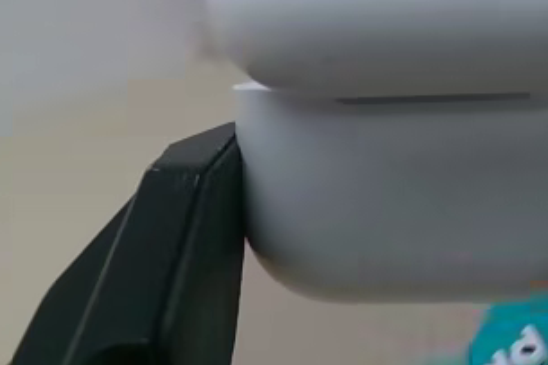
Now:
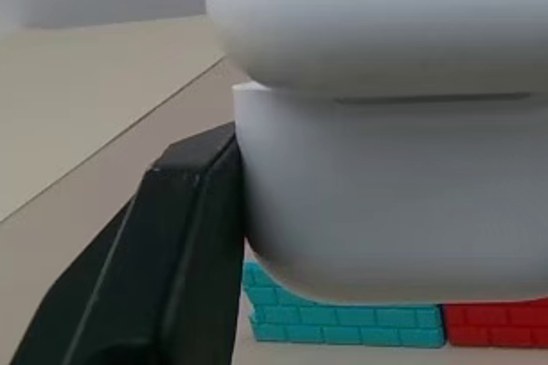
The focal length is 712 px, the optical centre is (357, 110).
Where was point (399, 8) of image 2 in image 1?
moved
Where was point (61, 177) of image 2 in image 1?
hidden
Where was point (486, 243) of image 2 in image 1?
moved
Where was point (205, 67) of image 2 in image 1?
hidden
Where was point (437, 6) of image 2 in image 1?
moved
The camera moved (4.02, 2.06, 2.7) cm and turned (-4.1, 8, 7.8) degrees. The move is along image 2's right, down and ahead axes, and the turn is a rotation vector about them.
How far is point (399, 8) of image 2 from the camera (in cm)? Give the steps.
Match in image 1: it moved, so can't triangulate
Depth by eye ≈ 7.2 cm
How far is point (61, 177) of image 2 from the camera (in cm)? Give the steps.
Match in image 1: hidden, so can't triangulate
Depth by eye ≈ 44.5 cm
